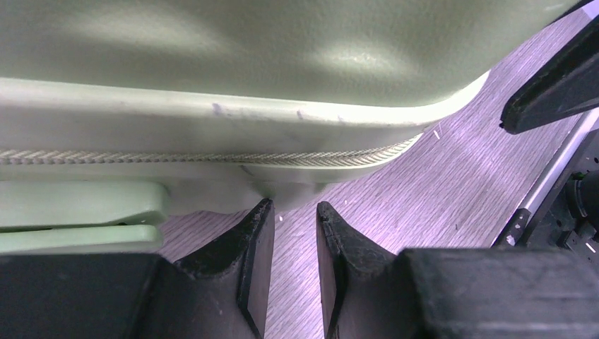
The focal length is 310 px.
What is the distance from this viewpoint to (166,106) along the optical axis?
63mm

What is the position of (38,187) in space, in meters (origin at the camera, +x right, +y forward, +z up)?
(-0.078, 0.090, -0.005)

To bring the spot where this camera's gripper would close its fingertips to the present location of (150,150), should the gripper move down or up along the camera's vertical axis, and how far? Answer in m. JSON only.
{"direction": "up", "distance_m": 0.023}

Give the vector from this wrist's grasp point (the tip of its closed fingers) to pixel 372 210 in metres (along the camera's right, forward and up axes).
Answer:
(0.056, 0.076, -0.011)

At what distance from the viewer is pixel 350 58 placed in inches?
2.34

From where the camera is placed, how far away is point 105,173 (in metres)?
0.089

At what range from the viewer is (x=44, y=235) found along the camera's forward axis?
92mm

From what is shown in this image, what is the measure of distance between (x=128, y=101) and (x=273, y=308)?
15.9 centimetres

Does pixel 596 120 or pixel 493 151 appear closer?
pixel 493 151

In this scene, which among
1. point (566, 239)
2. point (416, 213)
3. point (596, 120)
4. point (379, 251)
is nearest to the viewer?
point (379, 251)

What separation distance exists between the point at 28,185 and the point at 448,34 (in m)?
0.117

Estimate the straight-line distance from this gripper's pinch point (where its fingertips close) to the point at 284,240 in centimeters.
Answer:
5.8

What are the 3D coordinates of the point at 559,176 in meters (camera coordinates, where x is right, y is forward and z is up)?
(0.254, 0.295, -0.004)

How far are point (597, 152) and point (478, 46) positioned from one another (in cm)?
36.5

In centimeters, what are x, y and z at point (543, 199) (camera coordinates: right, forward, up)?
(22.7, 28.0, -2.6)

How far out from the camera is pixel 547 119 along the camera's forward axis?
8.9 centimetres

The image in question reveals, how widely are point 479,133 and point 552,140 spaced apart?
97mm

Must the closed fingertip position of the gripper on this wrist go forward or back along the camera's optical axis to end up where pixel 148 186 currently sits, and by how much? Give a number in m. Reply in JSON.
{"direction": "back", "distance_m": 0.049}

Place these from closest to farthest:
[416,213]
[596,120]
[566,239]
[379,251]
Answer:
[379,251], [416,213], [566,239], [596,120]

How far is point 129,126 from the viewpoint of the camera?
0.068 metres

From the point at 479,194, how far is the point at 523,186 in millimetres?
54

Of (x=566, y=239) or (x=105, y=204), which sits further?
(x=566, y=239)

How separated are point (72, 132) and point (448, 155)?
26.5cm

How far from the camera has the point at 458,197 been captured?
0.829ft

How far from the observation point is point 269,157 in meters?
0.087

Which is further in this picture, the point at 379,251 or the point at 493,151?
the point at 493,151

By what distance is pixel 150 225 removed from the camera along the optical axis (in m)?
0.102
